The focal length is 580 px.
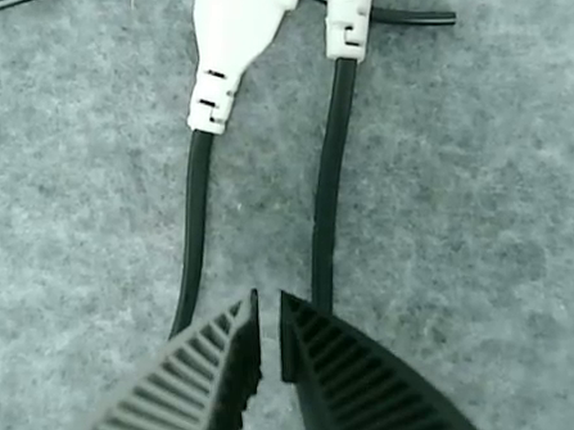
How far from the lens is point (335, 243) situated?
0.127m

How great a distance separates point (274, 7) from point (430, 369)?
8.4cm

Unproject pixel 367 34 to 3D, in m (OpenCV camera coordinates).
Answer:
(0.017, -0.037, 0.119)

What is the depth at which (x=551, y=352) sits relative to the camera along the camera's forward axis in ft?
0.426

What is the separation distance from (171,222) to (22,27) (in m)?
0.050

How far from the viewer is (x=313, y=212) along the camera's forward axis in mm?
126

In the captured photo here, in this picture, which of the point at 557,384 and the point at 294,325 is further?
the point at 557,384

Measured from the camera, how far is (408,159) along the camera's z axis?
0.407 ft

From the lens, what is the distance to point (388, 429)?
0.084 meters

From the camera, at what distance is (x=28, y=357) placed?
0.129 metres

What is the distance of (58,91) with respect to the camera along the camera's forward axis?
0.123 metres

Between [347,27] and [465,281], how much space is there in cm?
6.0

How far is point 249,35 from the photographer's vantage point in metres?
0.112

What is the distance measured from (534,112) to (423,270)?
41mm

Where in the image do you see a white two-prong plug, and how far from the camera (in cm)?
(235,22), 11.1 cm

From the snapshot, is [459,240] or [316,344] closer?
[316,344]

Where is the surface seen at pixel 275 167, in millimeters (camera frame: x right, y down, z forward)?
(-2, -10, 125)
